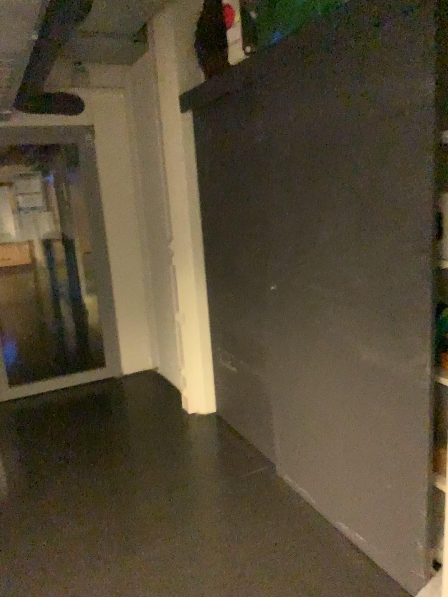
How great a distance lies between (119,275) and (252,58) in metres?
2.37

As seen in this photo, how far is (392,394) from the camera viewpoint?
1.79 metres

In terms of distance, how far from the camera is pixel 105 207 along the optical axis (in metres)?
4.11

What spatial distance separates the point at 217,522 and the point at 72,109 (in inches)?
119

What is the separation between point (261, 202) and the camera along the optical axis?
2.47m

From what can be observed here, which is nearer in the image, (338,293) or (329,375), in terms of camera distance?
(338,293)

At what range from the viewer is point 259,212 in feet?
8.25

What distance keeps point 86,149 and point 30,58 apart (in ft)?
5.85

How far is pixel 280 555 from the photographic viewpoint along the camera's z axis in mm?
2113

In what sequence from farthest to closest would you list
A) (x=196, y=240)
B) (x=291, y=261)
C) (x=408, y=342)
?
(x=196, y=240) > (x=291, y=261) > (x=408, y=342)

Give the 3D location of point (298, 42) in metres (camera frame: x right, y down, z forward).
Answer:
(0.30, -0.99, 1.97)

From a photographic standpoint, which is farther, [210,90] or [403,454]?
[210,90]

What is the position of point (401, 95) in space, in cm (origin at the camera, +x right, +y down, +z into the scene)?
(56, -61, 156)

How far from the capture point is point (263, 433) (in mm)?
2867

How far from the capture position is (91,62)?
3.62 meters

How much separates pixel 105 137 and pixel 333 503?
3161 millimetres

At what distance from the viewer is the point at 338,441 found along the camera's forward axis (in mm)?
2148

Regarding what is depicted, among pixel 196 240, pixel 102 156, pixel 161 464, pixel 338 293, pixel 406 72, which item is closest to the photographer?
pixel 406 72

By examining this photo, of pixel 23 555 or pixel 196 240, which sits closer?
pixel 23 555

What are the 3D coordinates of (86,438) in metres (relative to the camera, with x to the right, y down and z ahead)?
(-0.88, 0.95, 3.23)

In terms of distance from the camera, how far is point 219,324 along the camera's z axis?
3211mm

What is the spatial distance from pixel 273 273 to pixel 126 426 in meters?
1.61

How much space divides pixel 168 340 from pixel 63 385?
98 cm
